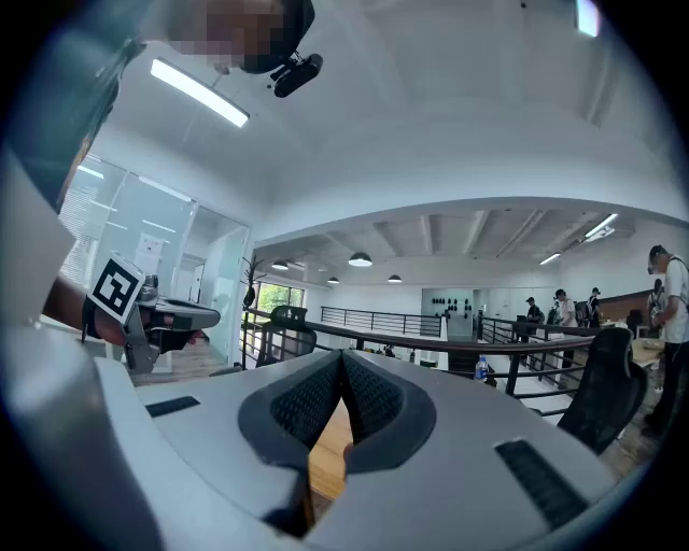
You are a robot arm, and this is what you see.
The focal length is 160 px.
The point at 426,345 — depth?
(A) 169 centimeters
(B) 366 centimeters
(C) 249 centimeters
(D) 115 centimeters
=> D
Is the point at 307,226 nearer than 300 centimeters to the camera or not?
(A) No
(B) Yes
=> B
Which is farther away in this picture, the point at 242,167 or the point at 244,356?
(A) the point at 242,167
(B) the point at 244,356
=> A
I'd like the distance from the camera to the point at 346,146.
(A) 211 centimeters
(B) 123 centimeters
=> A
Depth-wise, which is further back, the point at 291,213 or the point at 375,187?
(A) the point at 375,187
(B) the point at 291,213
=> B
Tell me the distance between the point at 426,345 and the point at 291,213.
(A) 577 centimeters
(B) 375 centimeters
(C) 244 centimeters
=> C
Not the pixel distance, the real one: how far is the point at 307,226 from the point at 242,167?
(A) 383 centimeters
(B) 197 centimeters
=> B
